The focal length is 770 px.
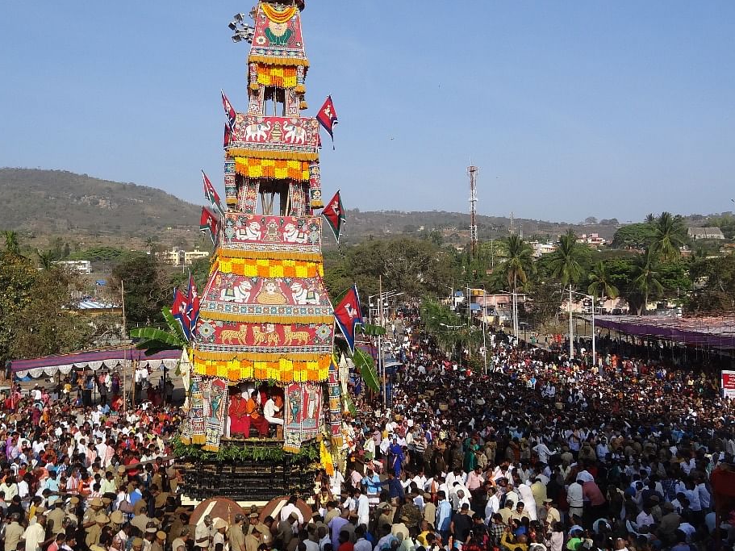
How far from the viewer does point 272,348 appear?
16.1 m

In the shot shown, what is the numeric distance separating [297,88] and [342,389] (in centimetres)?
710

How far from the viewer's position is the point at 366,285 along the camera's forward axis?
7022 centimetres

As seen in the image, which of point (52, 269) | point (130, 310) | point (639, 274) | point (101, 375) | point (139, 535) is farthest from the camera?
point (639, 274)

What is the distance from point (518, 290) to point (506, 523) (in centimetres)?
5854

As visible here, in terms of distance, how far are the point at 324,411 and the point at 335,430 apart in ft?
2.13

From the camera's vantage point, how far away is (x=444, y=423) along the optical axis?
22.0 metres

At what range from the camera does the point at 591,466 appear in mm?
15450

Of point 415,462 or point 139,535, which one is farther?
point 415,462

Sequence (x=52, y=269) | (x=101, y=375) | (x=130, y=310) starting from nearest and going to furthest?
1. (x=101, y=375)
2. (x=52, y=269)
3. (x=130, y=310)

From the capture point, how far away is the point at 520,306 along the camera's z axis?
70.7m

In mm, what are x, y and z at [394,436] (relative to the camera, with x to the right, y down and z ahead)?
(642, 3938, 18945)

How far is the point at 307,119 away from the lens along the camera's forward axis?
57.7 ft

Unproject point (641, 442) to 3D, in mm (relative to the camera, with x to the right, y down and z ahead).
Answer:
(6373, 3906, 18459)

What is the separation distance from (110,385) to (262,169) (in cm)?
1750

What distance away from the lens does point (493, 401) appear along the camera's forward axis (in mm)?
26189

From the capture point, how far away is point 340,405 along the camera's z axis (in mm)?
17246

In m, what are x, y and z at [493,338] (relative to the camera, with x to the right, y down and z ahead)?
(7.92, 3.98, 49.31)

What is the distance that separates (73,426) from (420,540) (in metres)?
12.6

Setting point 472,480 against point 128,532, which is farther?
point 472,480

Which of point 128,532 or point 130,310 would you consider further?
point 130,310

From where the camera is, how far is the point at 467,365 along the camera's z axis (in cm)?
4101

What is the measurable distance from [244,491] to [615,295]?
5118cm
